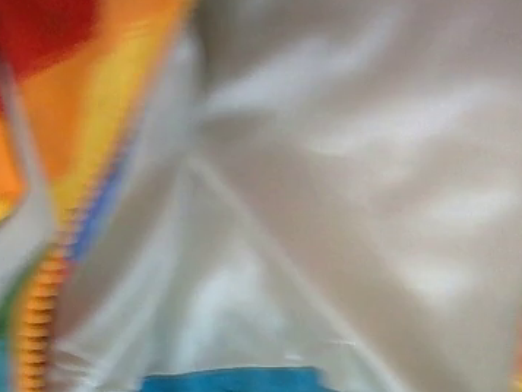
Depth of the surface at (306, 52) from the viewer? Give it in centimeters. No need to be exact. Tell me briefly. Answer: The surface at (306, 52) sits about 23 cm away.
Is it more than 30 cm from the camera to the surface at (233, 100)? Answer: Nope.
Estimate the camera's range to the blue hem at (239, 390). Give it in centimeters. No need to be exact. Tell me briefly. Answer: 29 cm or so.
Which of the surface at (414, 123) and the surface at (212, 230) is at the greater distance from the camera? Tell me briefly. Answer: The surface at (212, 230) is deeper.
